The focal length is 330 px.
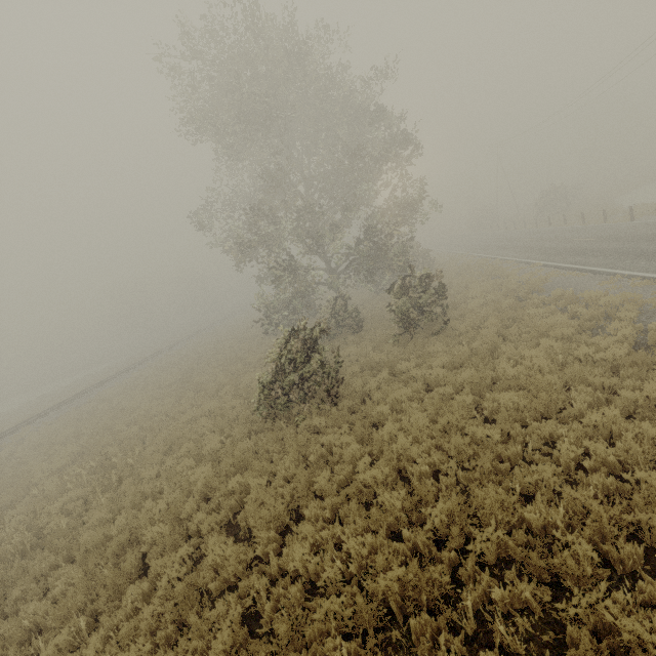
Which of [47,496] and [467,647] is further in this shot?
[47,496]

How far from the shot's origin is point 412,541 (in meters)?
5.55

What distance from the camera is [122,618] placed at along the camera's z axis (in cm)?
584

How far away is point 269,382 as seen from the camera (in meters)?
10.9

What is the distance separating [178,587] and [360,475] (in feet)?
12.1

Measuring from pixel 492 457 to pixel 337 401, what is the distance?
18.2 ft

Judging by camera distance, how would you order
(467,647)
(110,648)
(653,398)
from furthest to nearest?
(653,398) > (110,648) > (467,647)

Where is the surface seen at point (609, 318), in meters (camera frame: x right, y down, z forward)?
(9.04, -0.31, 10.54)

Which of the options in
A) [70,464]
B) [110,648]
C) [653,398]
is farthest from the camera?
[70,464]

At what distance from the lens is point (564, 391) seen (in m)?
7.66

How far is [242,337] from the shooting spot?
30922 mm

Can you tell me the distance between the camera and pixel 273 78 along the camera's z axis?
59.7 feet

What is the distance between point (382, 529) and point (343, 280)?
54.9ft

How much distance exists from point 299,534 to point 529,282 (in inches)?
598

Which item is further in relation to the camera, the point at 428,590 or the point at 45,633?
the point at 45,633

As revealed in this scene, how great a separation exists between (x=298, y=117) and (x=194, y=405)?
19.0 m

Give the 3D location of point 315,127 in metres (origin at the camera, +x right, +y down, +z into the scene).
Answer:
(-0.79, -12.39, 20.28)

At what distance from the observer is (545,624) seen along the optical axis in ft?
13.3

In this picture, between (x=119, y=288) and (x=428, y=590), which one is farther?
(x=119, y=288)

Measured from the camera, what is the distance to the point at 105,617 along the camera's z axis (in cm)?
593
